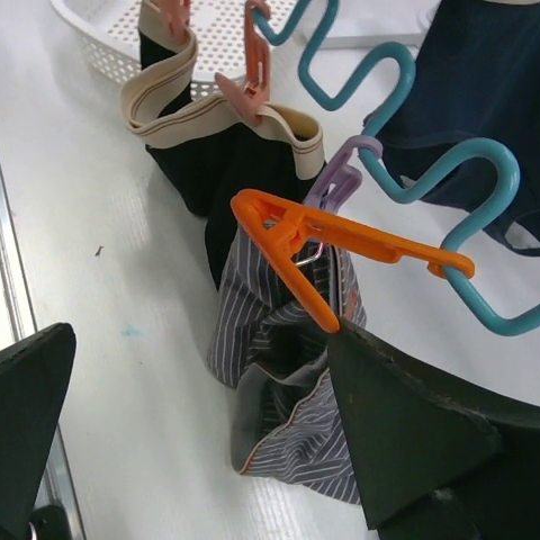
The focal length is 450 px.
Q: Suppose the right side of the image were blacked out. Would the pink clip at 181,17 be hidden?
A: No.
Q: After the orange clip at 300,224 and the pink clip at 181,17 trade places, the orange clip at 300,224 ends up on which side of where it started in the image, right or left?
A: Left.
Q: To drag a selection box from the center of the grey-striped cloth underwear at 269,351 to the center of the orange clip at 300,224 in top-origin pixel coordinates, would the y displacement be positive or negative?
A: Negative.
